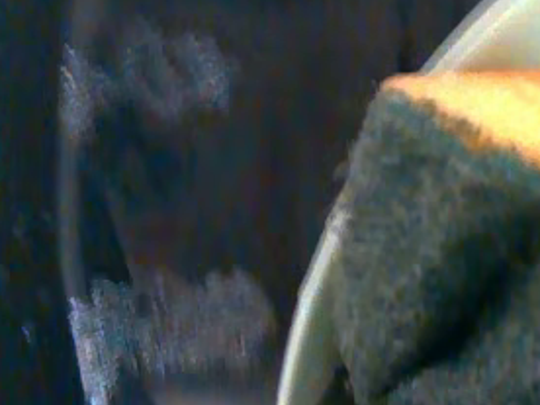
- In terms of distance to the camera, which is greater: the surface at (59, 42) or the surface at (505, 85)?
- The surface at (59, 42).
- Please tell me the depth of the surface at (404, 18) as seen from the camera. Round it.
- 9 centimetres.
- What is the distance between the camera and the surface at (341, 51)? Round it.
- 10 centimetres.
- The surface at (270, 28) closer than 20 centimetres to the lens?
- Yes.
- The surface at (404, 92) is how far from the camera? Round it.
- 8 centimetres.
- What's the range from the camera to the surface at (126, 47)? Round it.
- 11 centimetres.
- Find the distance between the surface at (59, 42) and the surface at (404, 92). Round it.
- 6 centimetres.
